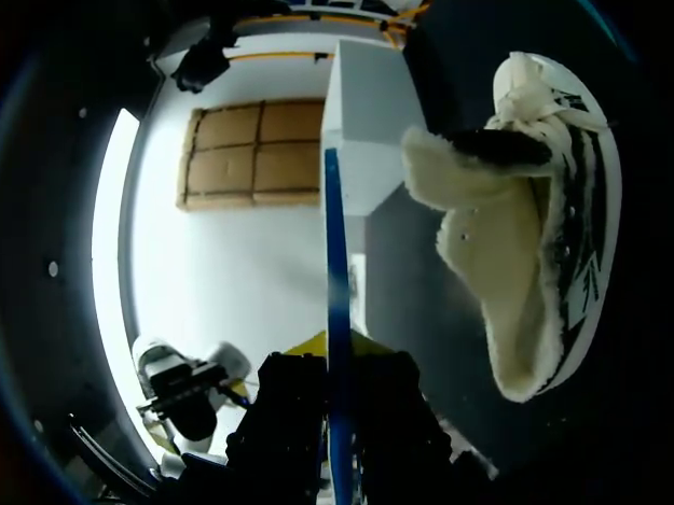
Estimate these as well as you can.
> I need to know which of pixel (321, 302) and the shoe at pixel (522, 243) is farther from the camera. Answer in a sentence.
Between the shoe at pixel (522, 243) and pixel (321, 302), the one that lies farther from the camera is pixel (321, 302).
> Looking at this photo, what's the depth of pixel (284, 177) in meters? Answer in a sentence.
Measured from the camera, pixel (284, 177) is 1.37 m away.
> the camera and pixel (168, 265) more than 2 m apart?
no
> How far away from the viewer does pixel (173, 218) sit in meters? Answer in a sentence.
The distance between the lens and pixel (173, 218) is 1.38 m.
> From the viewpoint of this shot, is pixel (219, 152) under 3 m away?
yes
